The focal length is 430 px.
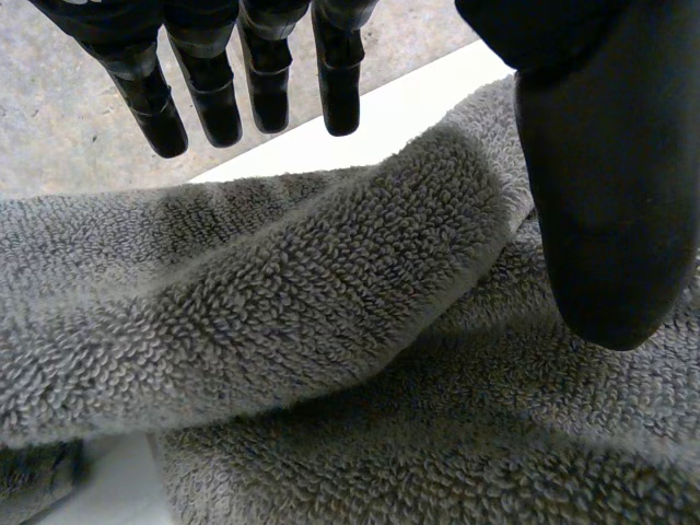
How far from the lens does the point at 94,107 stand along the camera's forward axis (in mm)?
543

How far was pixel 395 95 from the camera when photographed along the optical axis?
24.16 inches

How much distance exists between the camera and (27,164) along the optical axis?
1.749 ft

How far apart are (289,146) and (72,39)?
0.283m

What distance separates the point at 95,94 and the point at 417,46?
0.478m

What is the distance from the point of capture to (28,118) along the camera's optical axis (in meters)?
0.519

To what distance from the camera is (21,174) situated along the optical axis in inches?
21.01

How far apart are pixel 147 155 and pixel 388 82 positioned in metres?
0.383

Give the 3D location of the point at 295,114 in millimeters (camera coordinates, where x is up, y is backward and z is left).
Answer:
(230, -649, 83)

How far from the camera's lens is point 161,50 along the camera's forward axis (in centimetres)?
55.0

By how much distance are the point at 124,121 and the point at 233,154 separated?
145 millimetres

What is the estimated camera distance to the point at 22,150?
526 mm

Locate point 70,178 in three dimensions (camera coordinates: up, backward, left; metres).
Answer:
(0.114, -0.557, 0.367)

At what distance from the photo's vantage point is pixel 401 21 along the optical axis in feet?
2.195

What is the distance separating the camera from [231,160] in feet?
2.053

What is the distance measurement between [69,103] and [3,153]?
0.324 ft

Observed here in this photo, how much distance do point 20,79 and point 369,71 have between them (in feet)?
1.513

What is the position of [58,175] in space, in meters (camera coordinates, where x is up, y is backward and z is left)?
(0.117, -0.550, 0.378)
